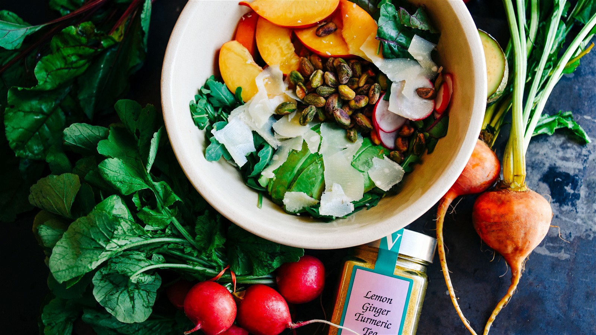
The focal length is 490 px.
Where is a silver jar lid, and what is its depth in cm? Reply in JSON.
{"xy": [414, 245], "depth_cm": 30.7}
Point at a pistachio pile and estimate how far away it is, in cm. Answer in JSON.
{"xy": [336, 93], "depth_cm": 30.4}
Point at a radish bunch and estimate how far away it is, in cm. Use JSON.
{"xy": [253, 302], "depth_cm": 31.5}
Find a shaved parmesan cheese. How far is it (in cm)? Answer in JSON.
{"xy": [340, 161], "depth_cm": 29.2}
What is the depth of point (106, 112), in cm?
36.1
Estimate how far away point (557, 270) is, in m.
0.349
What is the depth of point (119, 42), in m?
0.361
